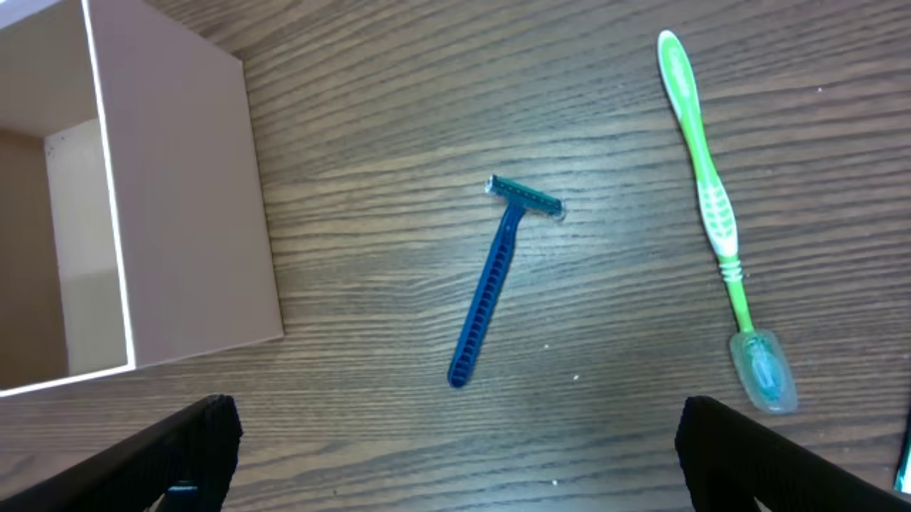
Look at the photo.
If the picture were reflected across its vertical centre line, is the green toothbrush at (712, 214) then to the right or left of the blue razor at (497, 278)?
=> left
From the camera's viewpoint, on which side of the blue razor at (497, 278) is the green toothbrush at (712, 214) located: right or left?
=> right
